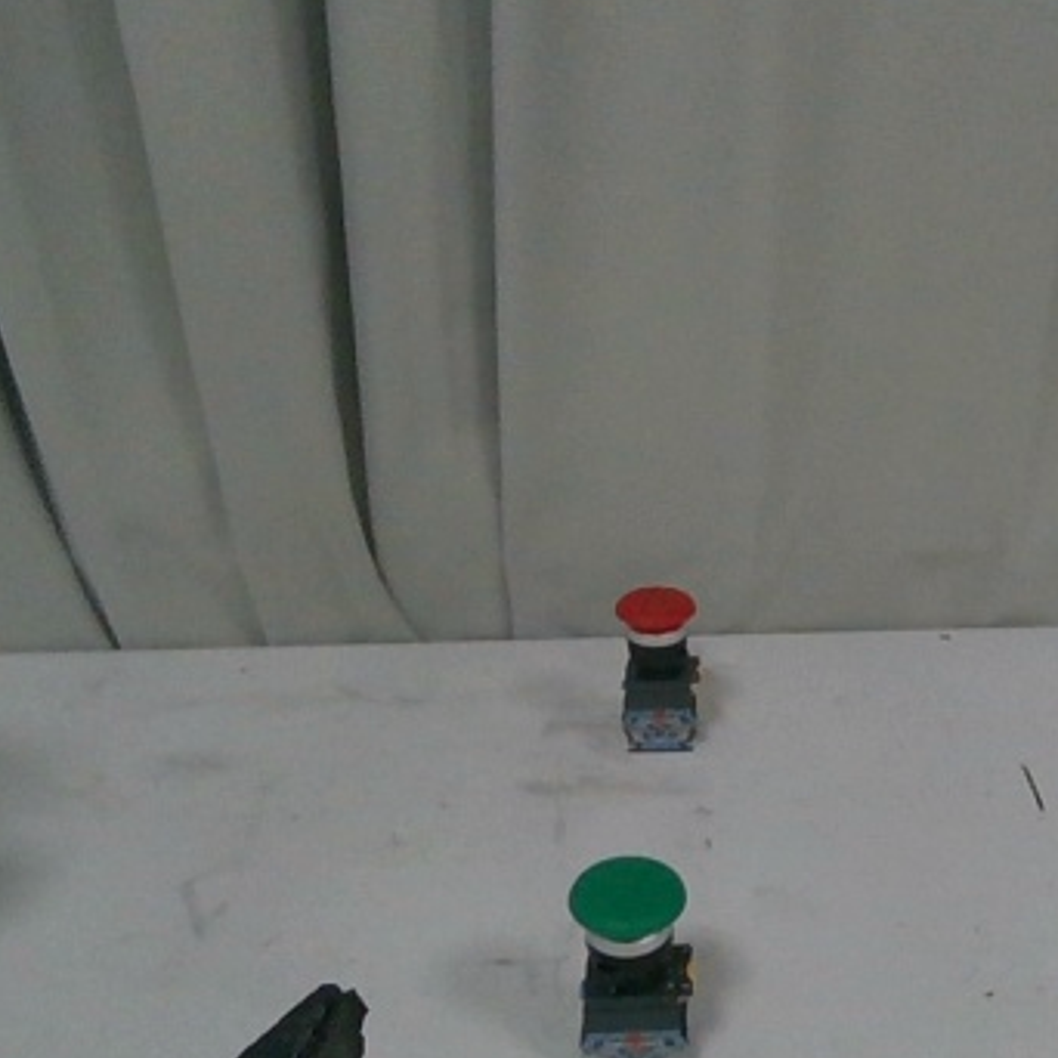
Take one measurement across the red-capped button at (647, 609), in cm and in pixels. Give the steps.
True span ≈ 3.6 cm
Edges: (617, 609), (694, 609)
Apparent span = 694 − 617 = 77 px
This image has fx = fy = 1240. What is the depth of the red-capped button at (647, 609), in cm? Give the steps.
Distance from the camera = focal length × true span / apparent span = 1240 × 3.6 / 77 = 58.0 cm
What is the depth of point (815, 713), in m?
0.640
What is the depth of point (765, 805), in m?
0.572
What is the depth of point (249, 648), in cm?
70.4
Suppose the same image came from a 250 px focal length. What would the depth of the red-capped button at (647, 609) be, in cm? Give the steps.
Distance from the camera = focal length × true span / apparent span = 250 × 3.6 / 77 = 11.7 cm
